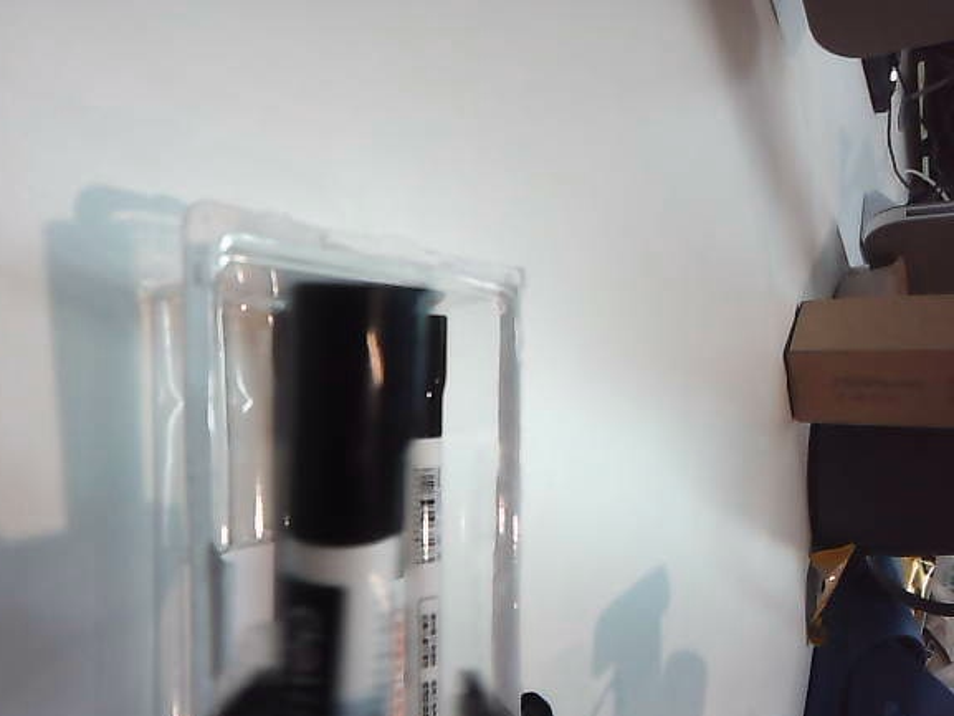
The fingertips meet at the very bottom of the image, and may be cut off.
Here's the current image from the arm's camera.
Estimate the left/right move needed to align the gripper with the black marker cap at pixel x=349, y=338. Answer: Left: 1.1 cm.
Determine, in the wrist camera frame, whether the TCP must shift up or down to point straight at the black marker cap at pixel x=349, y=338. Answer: Up.
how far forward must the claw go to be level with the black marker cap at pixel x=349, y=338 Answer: Roughly 8.3 cm.
